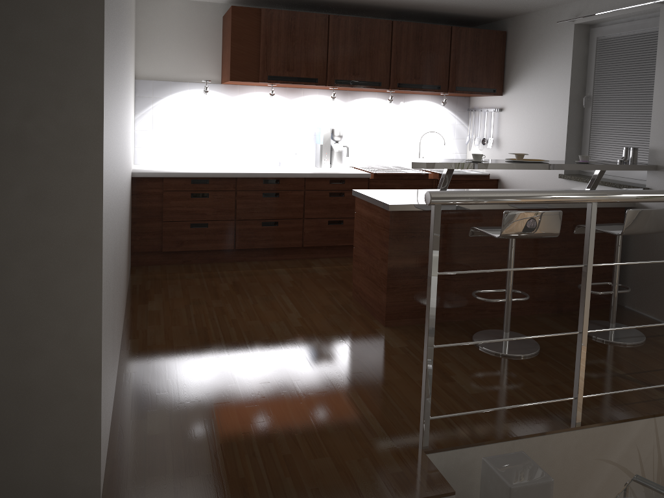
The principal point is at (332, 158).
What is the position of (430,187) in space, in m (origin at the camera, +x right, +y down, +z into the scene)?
(0.96, 0.29, 5.53)

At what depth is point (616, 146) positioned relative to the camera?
14.7 ft

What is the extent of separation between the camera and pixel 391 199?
147 inches

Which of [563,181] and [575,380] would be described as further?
[563,181]

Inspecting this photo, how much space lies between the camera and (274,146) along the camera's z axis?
18.1 feet

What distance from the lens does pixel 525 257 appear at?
3.88m

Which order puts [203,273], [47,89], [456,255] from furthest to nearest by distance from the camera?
[203,273]
[456,255]
[47,89]

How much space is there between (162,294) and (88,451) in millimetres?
2221

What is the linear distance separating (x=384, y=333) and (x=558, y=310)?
1.38 metres

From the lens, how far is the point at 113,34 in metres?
2.23

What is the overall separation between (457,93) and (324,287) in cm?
241

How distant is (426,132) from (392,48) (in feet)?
3.39

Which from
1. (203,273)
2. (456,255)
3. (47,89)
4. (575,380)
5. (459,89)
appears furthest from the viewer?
(459,89)

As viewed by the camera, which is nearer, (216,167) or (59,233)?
(59,233)

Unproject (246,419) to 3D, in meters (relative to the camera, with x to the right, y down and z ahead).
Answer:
(-0.37, 1.13, 2.46)

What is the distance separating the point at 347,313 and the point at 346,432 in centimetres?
145

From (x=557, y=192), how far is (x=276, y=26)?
3187 mm

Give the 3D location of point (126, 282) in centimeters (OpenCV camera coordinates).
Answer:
(-143, 86, 395)

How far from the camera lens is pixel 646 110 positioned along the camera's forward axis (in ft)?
13.8

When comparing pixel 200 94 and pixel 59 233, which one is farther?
pixel 200 94

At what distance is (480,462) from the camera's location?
2.36 metres

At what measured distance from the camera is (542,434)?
245cm

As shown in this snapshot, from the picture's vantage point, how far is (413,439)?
2.36m
